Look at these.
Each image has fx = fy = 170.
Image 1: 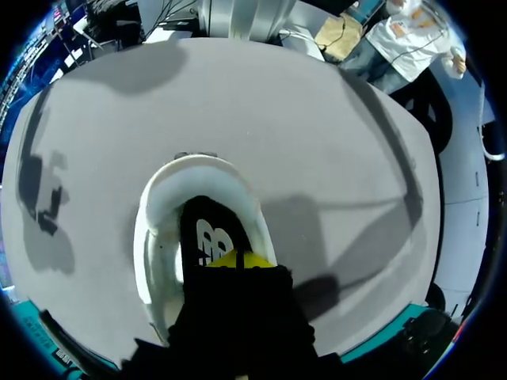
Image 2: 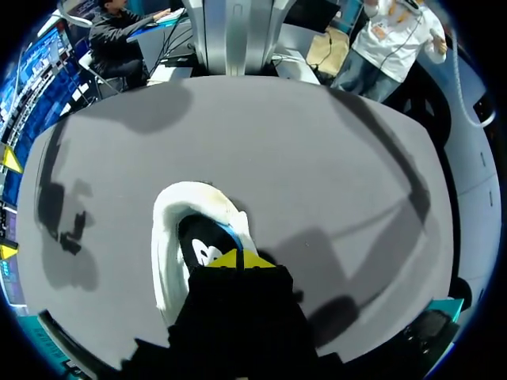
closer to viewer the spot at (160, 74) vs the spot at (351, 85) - The spot at (160, 74)
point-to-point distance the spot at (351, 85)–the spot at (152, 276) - 123.6 centimetres
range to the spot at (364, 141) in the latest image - 26.7 centimetres
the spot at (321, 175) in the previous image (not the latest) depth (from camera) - 19.9 centimetres
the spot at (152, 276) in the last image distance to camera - 16.6 centimetres
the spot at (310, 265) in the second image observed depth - 18.9 centimetres
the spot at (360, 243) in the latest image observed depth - 20.2 centimetres
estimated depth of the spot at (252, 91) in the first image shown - 19.9 centimetres
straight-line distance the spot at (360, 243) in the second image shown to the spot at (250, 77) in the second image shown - 36.5 centimetres
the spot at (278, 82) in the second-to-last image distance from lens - 21.0 centimetres
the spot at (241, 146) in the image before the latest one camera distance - 18.4 centimetres
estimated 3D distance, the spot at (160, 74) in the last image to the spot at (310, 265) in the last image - 91.4 centimetres
